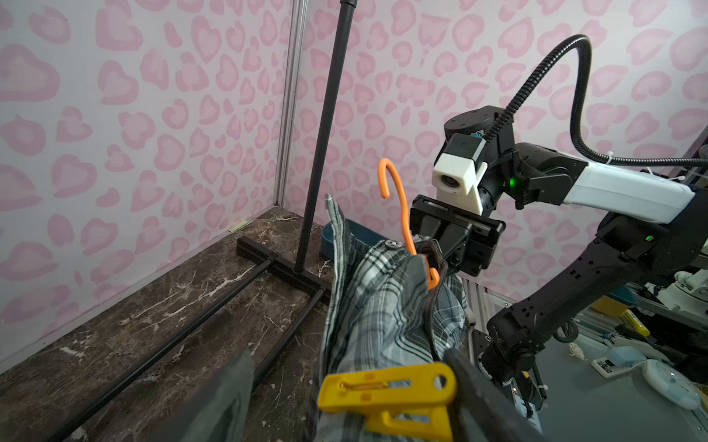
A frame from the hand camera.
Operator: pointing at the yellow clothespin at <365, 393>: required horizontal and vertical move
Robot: To face the yellow clothespin at <365, 393> head-on, the hand should translate 0.7 centimeters right and 0.5 centimeters down.
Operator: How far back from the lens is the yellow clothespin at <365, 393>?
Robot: The distance between the lens and the yellow clothespin at <365, 393> is 9.0 centimeters.
